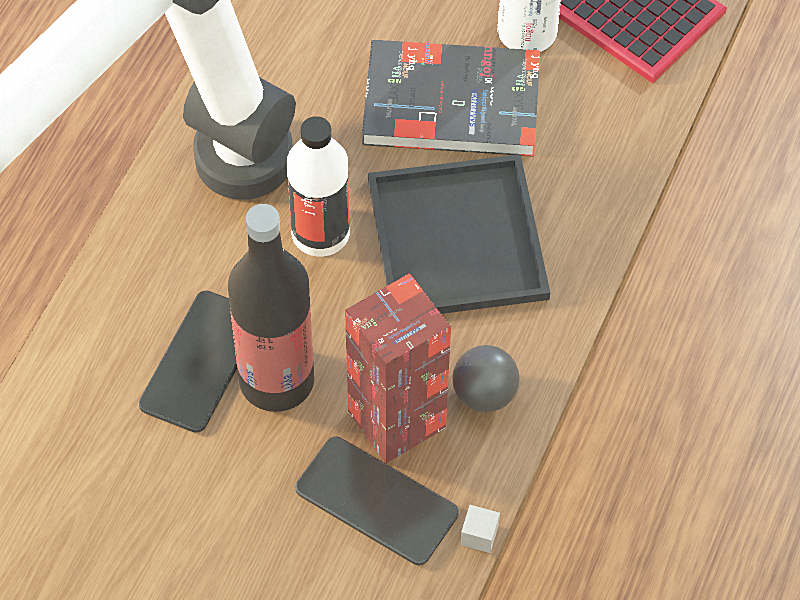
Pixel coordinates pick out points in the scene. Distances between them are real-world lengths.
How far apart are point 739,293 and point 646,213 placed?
2.450ft

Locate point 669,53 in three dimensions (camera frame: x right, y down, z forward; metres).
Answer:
(0.294, -0.269, 2.445)

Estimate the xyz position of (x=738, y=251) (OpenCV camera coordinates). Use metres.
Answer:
(0.469, -0.067, 3.104)

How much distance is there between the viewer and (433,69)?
242.4cm

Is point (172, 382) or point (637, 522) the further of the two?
point (637, 522)

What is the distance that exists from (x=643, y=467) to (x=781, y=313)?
1.012 ft

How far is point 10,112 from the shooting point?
1949 millimetres

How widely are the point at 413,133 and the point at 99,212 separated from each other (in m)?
0.87

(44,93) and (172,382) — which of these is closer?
(44,93)

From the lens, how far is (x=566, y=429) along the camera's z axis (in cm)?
296.3

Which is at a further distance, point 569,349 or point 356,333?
point 569,349

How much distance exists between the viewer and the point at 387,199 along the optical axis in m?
2.36

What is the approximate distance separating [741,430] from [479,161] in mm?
767

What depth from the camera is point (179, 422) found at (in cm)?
222.0

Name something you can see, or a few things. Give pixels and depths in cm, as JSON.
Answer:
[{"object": "block", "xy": [480, 528], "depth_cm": 214.0}, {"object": "phone", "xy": [194, 366], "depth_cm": 225.2}]

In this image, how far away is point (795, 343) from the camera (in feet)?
9.94

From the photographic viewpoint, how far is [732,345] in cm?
302.9

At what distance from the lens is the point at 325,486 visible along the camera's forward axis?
7.170ft
